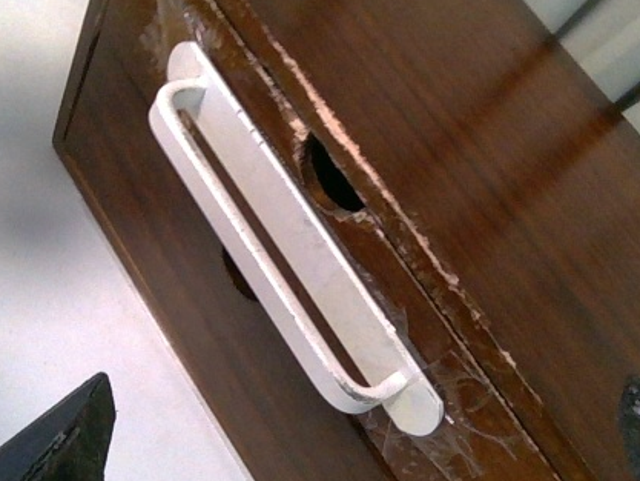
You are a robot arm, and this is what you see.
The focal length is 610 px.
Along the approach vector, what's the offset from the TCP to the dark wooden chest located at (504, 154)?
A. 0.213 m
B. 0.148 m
A

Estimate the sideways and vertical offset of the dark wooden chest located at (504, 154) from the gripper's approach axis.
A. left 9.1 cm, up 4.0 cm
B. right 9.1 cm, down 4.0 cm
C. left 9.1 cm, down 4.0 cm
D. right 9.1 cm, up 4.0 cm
B

